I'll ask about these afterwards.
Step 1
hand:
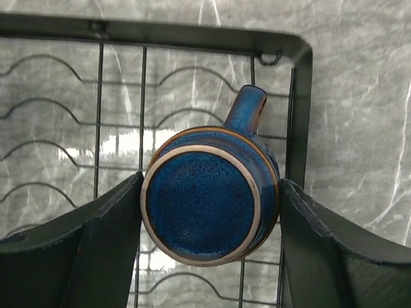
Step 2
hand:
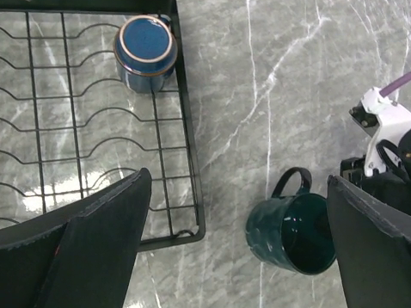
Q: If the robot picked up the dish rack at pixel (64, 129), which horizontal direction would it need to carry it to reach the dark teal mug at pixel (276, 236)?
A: right
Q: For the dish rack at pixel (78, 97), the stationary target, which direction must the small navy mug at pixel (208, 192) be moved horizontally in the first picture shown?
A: left
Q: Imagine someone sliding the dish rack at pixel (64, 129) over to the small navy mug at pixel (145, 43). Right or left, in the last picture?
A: right
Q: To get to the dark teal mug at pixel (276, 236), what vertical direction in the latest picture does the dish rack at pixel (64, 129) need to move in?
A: down
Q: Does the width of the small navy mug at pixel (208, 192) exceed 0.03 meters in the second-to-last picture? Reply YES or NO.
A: YES
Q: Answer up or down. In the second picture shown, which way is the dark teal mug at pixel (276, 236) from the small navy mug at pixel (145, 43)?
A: down
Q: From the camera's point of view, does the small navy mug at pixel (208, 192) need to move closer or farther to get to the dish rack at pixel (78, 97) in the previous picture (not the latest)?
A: farther
